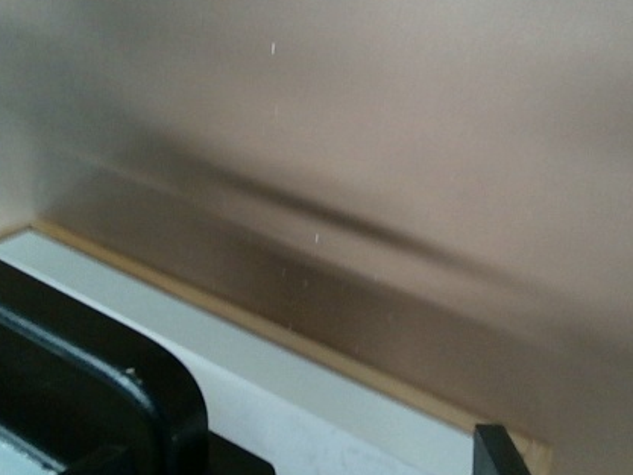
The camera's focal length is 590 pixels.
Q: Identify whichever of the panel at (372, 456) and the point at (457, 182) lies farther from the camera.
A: The point at (457, 182), it's more distant.
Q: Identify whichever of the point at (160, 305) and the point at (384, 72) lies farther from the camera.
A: The point at (160, 305), it's more distant.
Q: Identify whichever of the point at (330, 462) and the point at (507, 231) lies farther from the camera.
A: The point at (507, 231), it's more distant.
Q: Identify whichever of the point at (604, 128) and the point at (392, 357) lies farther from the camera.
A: The point at (392, 357), it's more distant.
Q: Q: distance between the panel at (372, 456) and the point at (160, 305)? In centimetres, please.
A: Around 19.2 cm, point to point.
